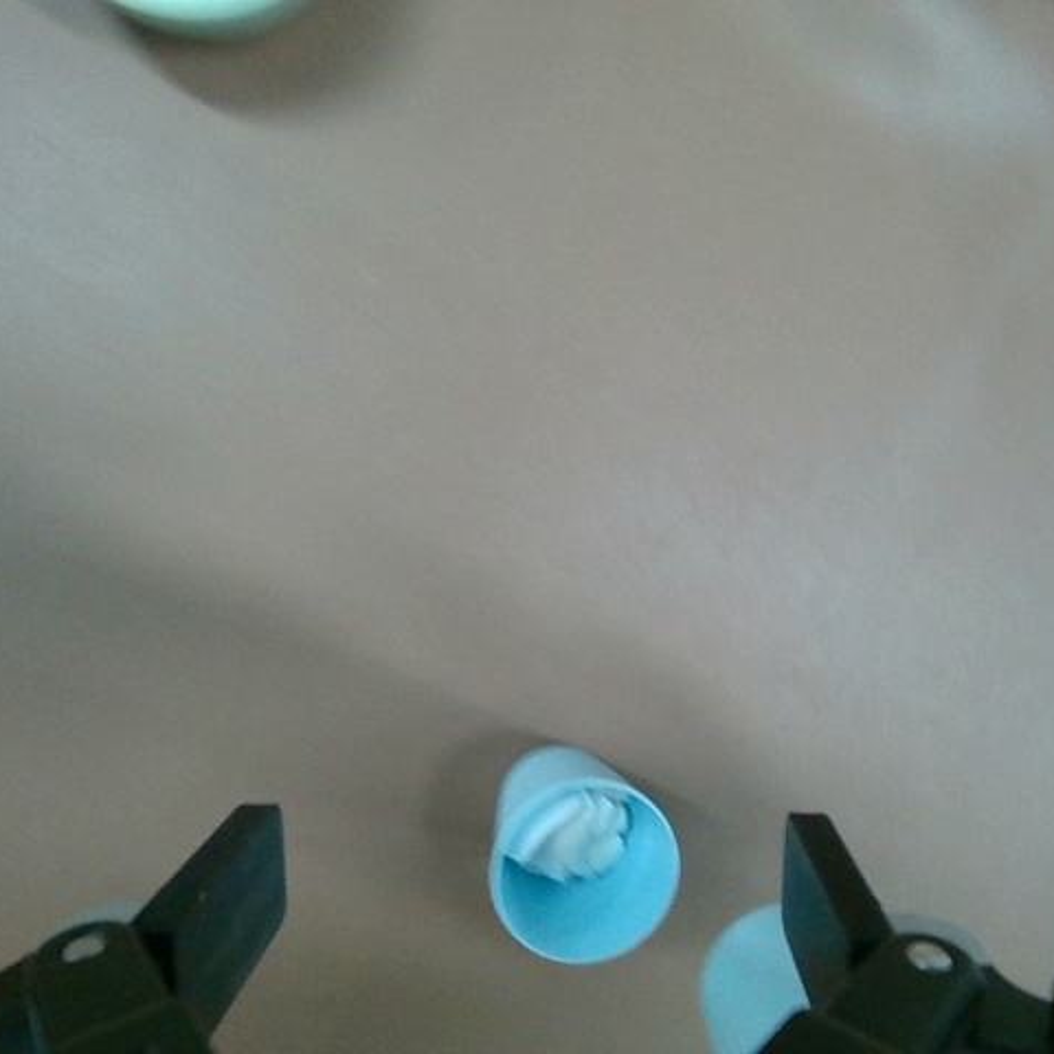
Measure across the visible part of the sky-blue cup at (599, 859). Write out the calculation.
True span: about 8.1 cm
Opposite edges: (494, 844), (679, 871)
Apparent span = sqrt((679 - 494)^2 + (871 - 844)^2) = 187 px
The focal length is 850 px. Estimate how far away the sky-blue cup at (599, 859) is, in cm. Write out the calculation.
Depth = focal length * true span / apparent span = 850 * 8.1 / 187 = 36.8 cm
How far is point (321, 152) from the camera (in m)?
0.381
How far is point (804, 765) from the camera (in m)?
0.440
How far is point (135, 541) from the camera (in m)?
0.377
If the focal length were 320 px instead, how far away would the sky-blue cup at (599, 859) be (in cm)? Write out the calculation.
Depth = focal length * true span / apparent span = 320 * 8.1 / 187 = 13.9 cm
